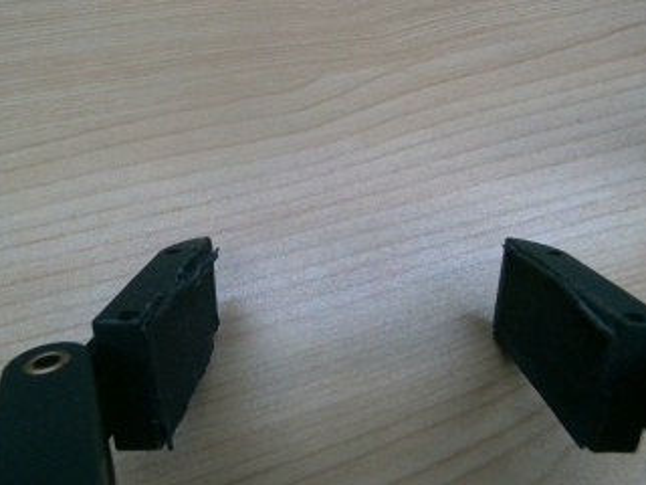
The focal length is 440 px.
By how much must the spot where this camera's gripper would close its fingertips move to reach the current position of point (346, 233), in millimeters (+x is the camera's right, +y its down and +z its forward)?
(-1, -10, 6)

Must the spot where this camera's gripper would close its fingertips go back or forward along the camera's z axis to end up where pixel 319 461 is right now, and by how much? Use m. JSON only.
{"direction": "back", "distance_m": 0.021}

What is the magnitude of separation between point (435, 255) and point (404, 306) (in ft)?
0.056

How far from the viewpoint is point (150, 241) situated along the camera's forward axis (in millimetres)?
118

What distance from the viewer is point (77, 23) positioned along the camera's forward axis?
0.540ft

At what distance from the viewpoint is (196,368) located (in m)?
0.080

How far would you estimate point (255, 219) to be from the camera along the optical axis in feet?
0.400

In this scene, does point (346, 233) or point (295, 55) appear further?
point (295, 55)

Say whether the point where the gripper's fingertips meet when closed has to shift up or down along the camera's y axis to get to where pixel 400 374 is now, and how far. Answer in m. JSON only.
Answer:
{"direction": "down", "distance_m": 0.023}

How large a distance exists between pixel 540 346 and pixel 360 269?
1.87 inches

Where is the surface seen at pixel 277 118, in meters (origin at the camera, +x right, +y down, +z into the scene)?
(-0.015, -0.040, 0.141)

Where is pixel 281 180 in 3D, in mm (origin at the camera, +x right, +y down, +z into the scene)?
(-12, -18, 128)

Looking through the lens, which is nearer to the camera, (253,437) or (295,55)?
(253,437)

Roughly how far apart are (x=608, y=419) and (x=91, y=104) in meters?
0.160

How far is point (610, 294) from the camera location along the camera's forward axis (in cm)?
6.9

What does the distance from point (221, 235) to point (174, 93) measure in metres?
0.059

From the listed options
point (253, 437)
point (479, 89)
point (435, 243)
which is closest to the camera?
point (253, 437)

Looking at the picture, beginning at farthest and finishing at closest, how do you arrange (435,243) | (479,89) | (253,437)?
(479,89), (435,243), (253,437)

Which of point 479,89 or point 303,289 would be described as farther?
point 479,89

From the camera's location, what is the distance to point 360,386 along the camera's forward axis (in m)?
0.100

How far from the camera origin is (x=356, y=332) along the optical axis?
106 millimetres

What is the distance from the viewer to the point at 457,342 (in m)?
0.105

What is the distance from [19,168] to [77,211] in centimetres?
2.7

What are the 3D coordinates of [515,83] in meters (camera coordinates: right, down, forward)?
(0.066, -0.054, 0.150)

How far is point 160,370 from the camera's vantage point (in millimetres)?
66

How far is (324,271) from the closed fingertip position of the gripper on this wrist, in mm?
7
